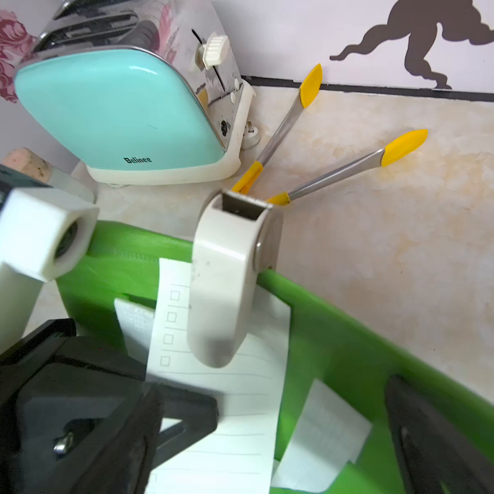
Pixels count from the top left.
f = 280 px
Query: Should the end effector go left or right so it's aligned with the white receipt seen at x=229, y=406? Reply in plain English.
Result: In the photo, the white receipt seen at x=229, y=406 is found to the left of the gripper.
Query: What's the spacing between the jaw tips and the white stapler seen at x=225, y=290? Use inches. Reply in plain English.
Result: The white stapler seen at x=225, y=290 lies roughly 1.6 inches from the fingertips.
Query: Approach-axis distance from fingertips to the white receipt seen at x=229, y=406, please. Use inches. Reply in plain English.
Result: Projected onto the approach axis, the distance from the fingertips to the white receipt seen at x=229, y=406 comes to 1.1 inches.
Query: Which one, up or down in the camera frame, makes the tool point straight at the white receipt seen at x=229, y=406? Reply in plain English.
Result: Going by the hand-eye camera, the hand must shift toward the white receipt seen at x=229, y=406 down.
